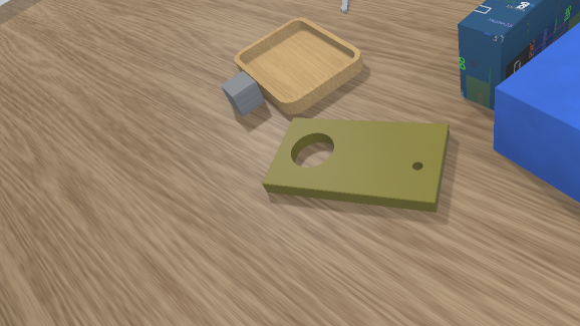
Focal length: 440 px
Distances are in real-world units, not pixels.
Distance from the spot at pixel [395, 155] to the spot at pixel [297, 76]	5.7 in
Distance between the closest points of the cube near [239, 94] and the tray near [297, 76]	0.2 in
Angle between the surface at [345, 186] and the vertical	90 deg
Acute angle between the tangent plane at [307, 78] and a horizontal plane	0 deg
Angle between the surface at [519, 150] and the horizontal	90 deg
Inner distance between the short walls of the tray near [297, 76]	4.2 in
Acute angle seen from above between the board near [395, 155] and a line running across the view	21 deg
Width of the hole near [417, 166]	0.3 in
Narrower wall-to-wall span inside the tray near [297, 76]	3.1 in
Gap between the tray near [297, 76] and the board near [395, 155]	0.6 in
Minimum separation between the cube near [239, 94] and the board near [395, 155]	2.1 in
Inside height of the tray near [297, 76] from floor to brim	0.4 in
